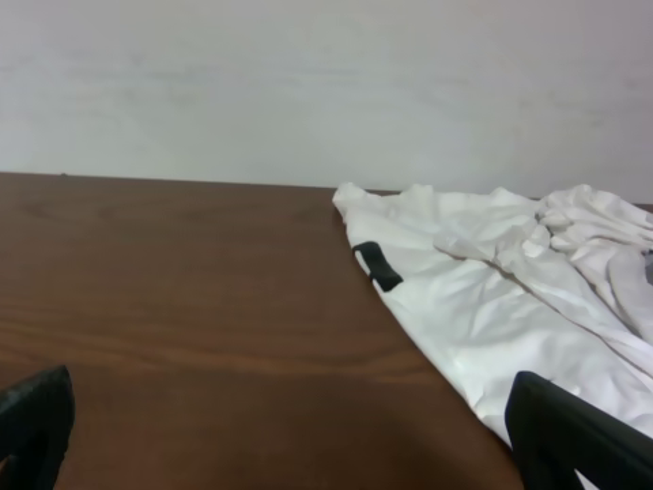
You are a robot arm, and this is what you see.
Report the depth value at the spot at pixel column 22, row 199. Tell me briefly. Estimated at 52.4 cm.
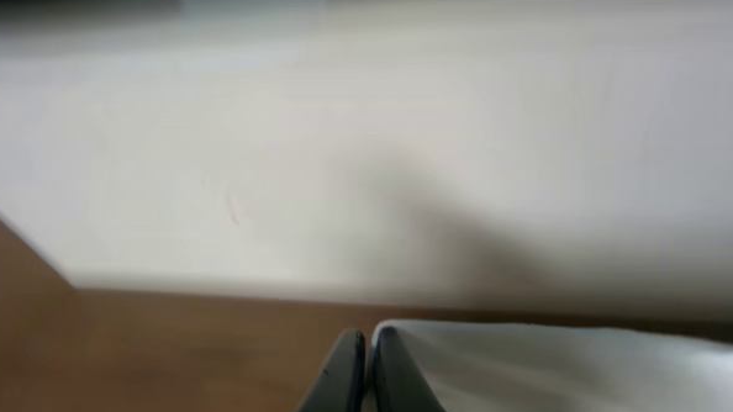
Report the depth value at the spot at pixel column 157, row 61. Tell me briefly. Estimated at 35.9 cm.
